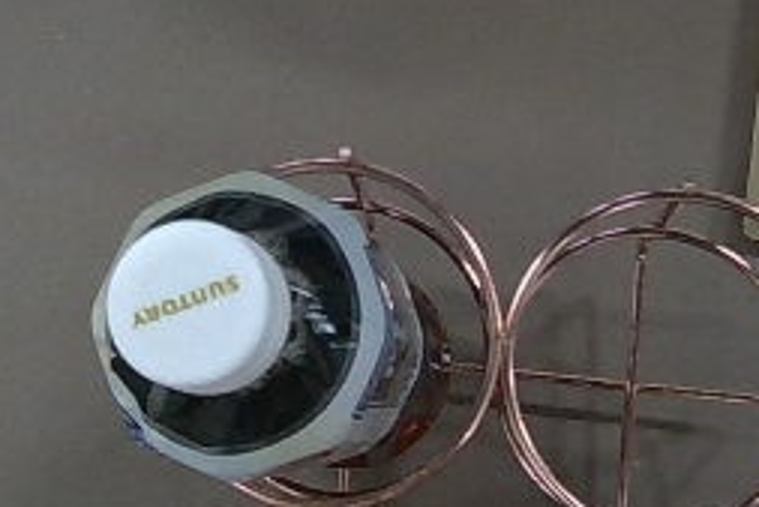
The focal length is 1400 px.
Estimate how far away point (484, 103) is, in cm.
50.2
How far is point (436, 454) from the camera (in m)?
0.467
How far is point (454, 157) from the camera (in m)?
0.497
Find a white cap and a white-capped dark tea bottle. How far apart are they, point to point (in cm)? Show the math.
White cap: at (193, 295), depth: about 29.1 cm
White-capped dark tea bottle: at (268, 340), depth: about 28.8 cm
Difference across the image: about 1.8 cm
Depth difference = 29.1 - 28.8 = 0.3 cm
Straight-line distance = sqrt(difference across the image^2 + depth difference^2) = sqrt(1.8^2 + 0.3^2) = 1.8 cm
